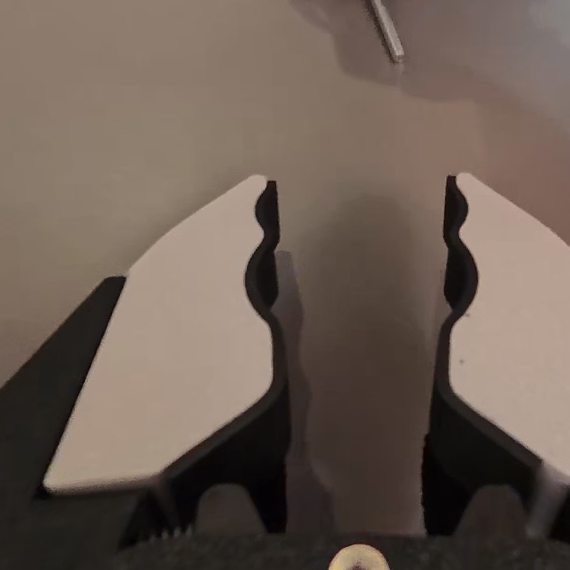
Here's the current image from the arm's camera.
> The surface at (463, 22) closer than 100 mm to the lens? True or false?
False.
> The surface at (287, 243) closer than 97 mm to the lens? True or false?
False.
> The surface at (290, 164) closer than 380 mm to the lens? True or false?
True.
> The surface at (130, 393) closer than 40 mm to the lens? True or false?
False.
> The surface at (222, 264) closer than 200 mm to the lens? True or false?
True.
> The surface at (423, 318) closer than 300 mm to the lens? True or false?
True.
